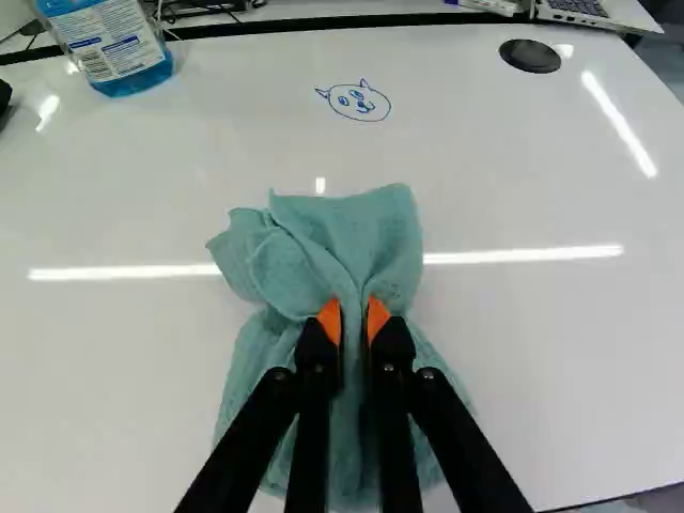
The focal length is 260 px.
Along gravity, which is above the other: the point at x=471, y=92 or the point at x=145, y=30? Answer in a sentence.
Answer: The point at x=145, y=30 is higher.
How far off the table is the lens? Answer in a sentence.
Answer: It's 21.3 centimeters up.
